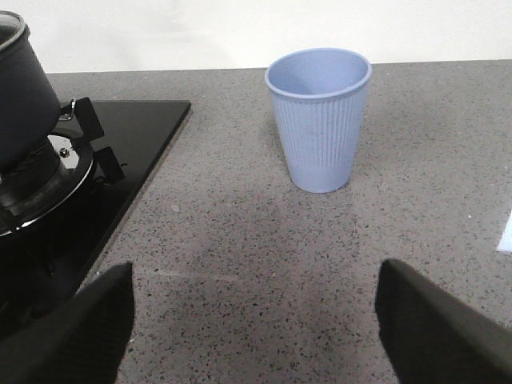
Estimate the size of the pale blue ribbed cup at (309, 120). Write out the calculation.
Actual size: about 12.1 cm
Edge pixels: (297, 186), (323, 48)
Size in the image = sqrt((323 - 297)^2 + (186 - 48)^2) = 140 px
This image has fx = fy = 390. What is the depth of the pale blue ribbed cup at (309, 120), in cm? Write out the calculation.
Depth = focal length * actual size / size in the image = 390 * 12.1 / 140 = 33.7 cm
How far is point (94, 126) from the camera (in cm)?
43.5
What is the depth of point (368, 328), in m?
0.256
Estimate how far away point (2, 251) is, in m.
0.342
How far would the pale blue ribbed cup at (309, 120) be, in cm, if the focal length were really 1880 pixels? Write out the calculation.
Depth = focal length * actual size / size in the image = 1880 * 12.1 / 140 = 162.5 cm
